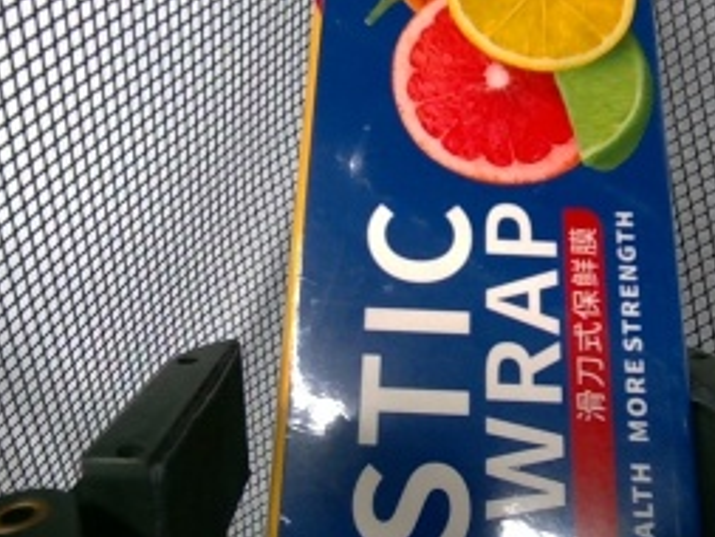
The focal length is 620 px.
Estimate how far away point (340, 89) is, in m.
0.089
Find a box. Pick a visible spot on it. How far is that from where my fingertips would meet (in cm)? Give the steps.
Where the fingertips would meet: at (431, 371), depth ≈ 11.2 cm
Box: at (487, 529), depth ≈ 6.4 cm
Ahead = object depth - fingertip depth = 6.4 - 11.2 = -4.8 cm
Right of the fingertips ≈ 0.2 cm
Down from the fingertips ≈ 1.4 cm
Total distance = sqrt(ahead^2 + right^2 + down^2) = sqrt((-4.8)^2 + 0.2^2 + 1.4^2) = 5.0 cm
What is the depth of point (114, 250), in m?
0.239
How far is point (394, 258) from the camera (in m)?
0.070
